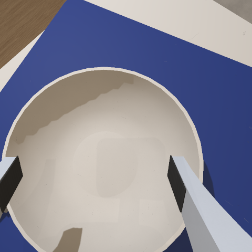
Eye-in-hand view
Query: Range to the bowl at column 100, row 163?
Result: 222 millimeters
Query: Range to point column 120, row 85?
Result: 211 millimeters
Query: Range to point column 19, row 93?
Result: 249 millimeters
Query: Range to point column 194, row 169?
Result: 179 millimeters
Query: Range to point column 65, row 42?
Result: 267 millimeters
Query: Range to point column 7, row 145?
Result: 180 millimeters
